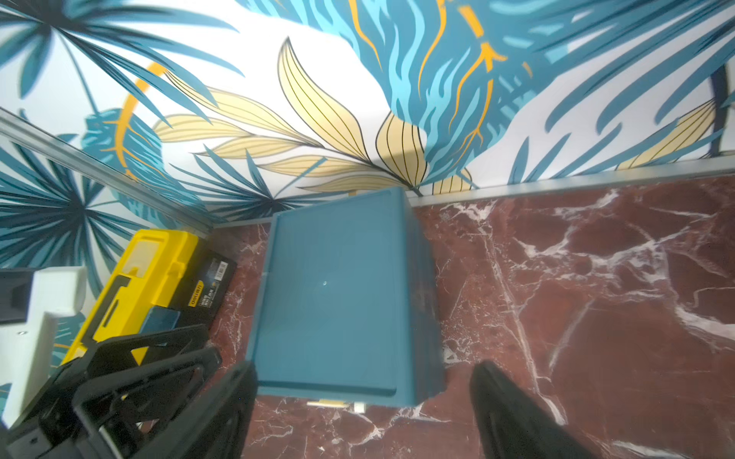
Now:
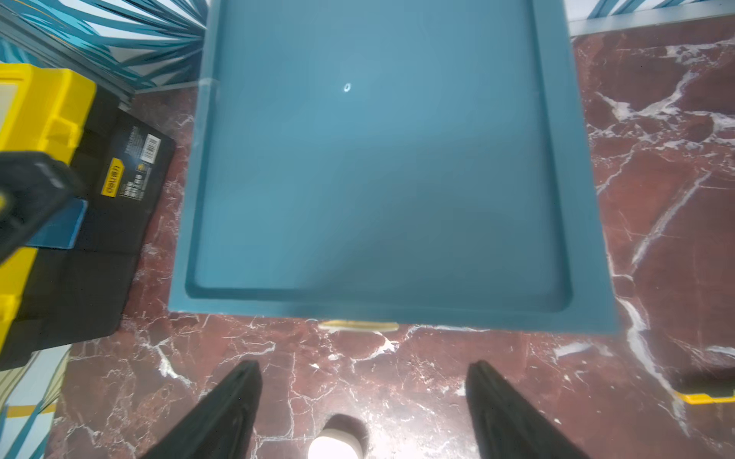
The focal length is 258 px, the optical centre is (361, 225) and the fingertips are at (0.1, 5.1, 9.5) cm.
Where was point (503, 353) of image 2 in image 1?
[462, 442]
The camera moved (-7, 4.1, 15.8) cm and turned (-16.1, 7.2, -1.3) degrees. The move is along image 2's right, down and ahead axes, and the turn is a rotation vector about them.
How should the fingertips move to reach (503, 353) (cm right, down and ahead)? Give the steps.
Same point in image 1: (462, 442)
Lens distortion: small
With the camera's turn undone = (462, 442) rotated by (16.1, -7.2, 1.3) degrees = (410, 336)
Parallax in x = 410 - 503 = -93 px
Pixels from centre = 410 - 361 = 49 px
Depth = (focal length * move right - pixels from centre * move ahead) / parallax = (258 * (-7) - 49 * 15.8) / (-93) = (-1806 - 774.2) / (-93) = -2580.2 / (-93) = 27.7 cm
Right of the camera ~ 15.3 cm
Down from the camera ~ 12.8 cm
From the fingertips = (right, down, depth) - fingertips = (15.3, 12.8, 27.7) - (0.1, 5.1, 9.5) = (15.2, 7.7, 18.2) cm
Between the fingers? no
